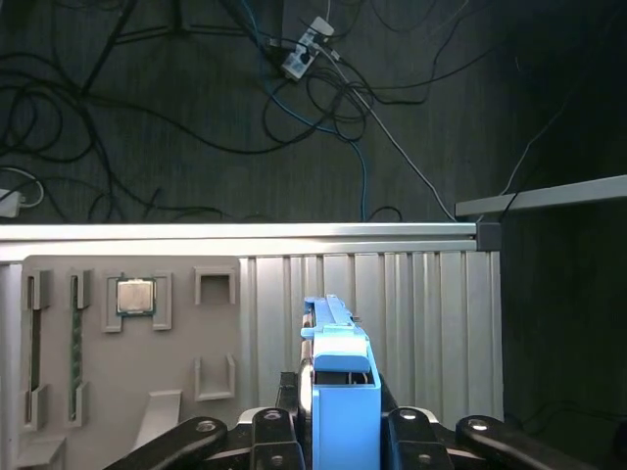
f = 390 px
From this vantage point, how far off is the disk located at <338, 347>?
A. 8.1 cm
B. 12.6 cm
B. 12.6 cm

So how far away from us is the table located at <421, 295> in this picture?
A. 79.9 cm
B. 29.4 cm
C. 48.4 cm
C. 48.4 cm

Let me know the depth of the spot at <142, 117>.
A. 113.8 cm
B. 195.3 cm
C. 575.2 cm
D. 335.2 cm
A. 113.8 cm

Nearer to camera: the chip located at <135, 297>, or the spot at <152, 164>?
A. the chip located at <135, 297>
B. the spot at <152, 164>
A. the chip located at <135, 297>

